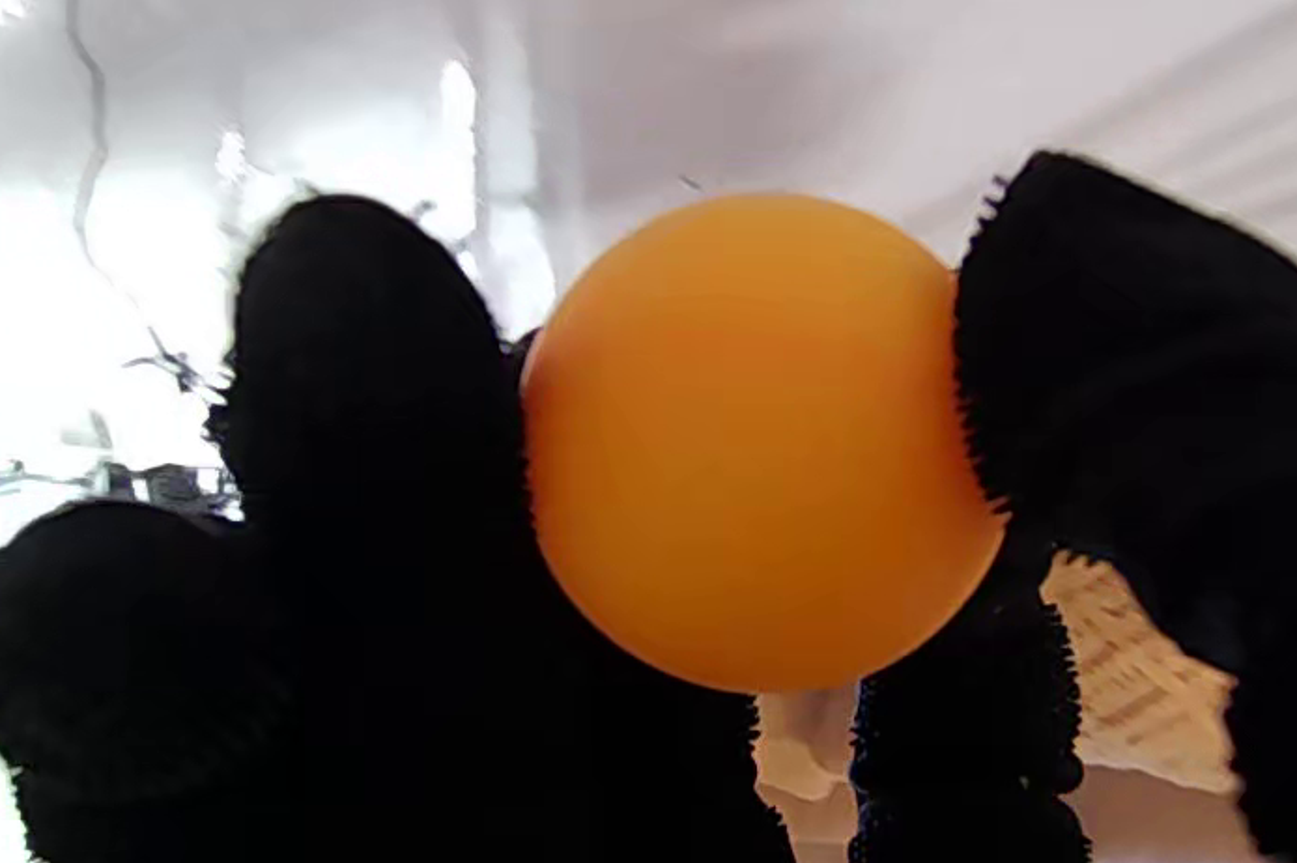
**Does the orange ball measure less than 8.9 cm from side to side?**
yes

